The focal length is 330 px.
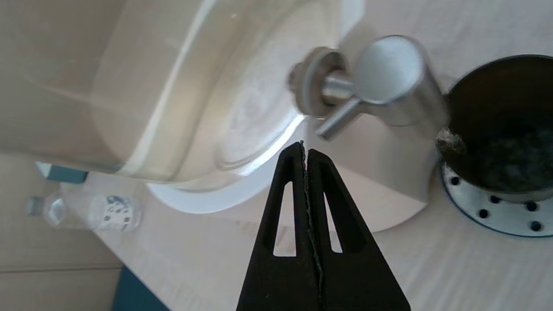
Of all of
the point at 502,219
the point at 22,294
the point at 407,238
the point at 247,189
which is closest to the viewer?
the point at 247,189

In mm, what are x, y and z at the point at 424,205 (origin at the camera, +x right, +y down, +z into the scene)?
(142, 49, 319)

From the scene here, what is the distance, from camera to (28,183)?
987mm

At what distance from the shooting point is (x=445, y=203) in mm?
326

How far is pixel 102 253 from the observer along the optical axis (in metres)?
1.181

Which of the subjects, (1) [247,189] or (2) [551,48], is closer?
(1) [247,189]

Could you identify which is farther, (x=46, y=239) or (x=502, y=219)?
(x=46, y=239)

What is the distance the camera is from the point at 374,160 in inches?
8.72

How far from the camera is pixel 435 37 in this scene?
1.249 feet

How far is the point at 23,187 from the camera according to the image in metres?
0.979

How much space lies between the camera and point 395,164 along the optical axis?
248 millimetres

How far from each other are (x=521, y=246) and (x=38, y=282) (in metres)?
1.287

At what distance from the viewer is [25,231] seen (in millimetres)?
995

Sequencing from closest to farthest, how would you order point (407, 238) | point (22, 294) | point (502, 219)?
point (502, 219) < point (407, 238) < point (22, 294)

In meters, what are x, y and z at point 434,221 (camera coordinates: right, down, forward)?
(0.155, 0.066, 0.327)

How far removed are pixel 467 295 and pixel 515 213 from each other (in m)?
0.091

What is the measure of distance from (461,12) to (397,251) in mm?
268

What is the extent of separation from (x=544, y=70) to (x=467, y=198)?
0.124 meters

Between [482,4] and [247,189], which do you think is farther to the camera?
[482,4]

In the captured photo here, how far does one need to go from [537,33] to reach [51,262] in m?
1.321

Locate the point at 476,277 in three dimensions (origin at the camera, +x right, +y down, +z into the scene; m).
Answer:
(0.177, 0.109, 0.292)

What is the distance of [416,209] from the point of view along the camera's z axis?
321 mm

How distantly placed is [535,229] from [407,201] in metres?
0.091
